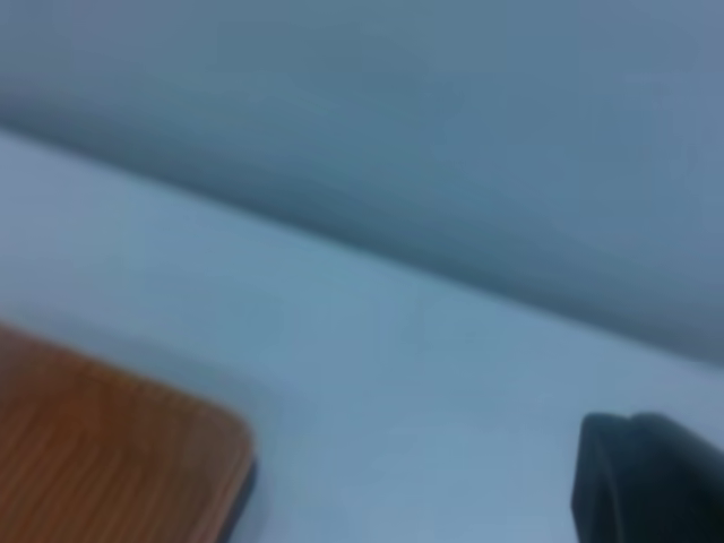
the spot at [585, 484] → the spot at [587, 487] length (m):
0.002
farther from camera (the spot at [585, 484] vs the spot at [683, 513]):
spot at [585, 484]
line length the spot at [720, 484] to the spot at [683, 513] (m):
0.012
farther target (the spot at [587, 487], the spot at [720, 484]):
spot at [587, 487]
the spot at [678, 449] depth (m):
0.109
